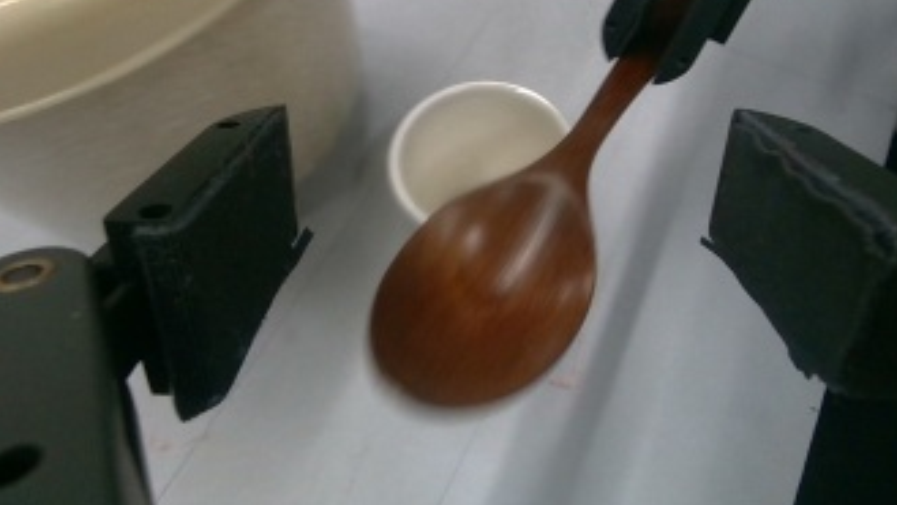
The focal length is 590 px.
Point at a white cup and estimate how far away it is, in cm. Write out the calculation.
Pixel: (483, 126)
Endpoints: (391, 177), (540, 97)
Size in pixels = sqrt((540 - 391)^2 + (177 - 97)^2) = 169 px
Actual size ≈ 5.8 cm
Distance = focal length * actual size / size in pixels = 590 * 5.8 / 169 = 20.2 cm
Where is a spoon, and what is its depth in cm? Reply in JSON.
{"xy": [489, 282], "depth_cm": 13.2}
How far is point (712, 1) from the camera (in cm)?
17.4
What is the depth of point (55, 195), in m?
0.19
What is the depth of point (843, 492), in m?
0.21
